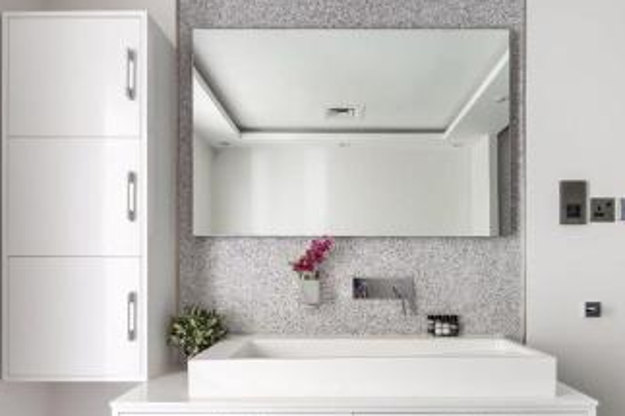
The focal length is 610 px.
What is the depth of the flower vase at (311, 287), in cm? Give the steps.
Edges: (309, 272), (313, 306)
Real size ≈ 12.7 cm
Size in pixels = √((313 - 309)² + (306 - 272)²) = 34 px
Depth = focal length × real size / size in pixels = 610 × 12.7 / 34 = 227.9 cm
